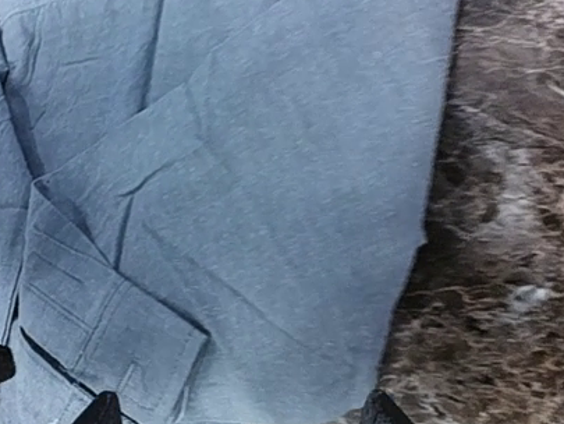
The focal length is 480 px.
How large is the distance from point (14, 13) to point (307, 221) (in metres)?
0.282

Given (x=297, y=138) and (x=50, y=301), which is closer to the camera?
(x=297, y=138)

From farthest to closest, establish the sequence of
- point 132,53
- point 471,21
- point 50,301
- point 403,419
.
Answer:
point 132,53 → point 50,301 → point 471,21 → point 403,419

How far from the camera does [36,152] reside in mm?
261

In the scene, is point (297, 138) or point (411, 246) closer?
point (411, 246)

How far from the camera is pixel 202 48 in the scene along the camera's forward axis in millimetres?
224

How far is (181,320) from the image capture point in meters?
0.185

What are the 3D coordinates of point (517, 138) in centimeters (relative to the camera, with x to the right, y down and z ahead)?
(8.8, -2.6, 16.3)

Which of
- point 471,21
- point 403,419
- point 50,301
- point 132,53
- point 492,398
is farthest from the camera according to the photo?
point 132,53

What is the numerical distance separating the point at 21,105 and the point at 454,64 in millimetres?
259

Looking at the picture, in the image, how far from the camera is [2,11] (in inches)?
11.82

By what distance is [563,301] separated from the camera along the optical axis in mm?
146

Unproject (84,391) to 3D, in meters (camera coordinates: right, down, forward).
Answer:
(-0.090, 0.085, 0.199)

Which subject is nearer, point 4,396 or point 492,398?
point 492,398

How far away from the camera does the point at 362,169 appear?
6.24 inches

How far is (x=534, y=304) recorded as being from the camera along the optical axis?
0.150 m

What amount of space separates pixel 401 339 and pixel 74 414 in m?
0.154

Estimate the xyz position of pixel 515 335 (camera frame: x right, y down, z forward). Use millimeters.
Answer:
(82, 44, 151)

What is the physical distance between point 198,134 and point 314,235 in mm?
71

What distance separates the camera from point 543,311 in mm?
148

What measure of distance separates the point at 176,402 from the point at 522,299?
0.448ft

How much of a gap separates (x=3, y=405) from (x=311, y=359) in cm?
19.5

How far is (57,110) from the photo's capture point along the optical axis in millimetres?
259
